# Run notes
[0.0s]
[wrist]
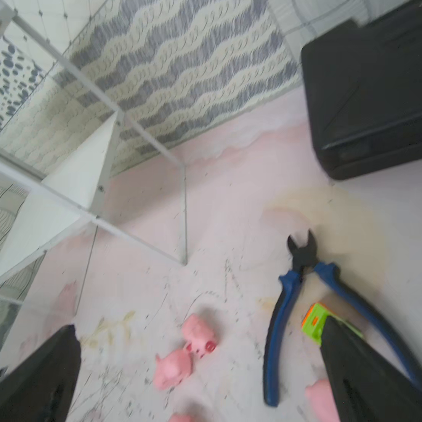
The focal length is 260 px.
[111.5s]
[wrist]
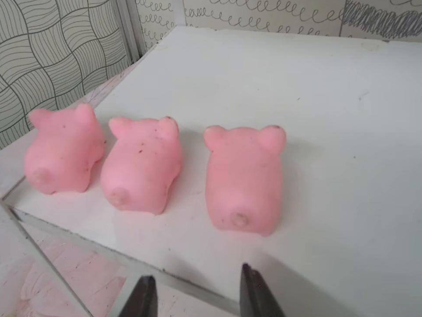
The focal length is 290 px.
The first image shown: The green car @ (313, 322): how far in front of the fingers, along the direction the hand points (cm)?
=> 8.2 cm
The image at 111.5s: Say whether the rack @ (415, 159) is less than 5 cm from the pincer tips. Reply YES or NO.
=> NO
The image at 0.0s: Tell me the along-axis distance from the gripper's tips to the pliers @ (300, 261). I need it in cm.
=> 13.9 cm
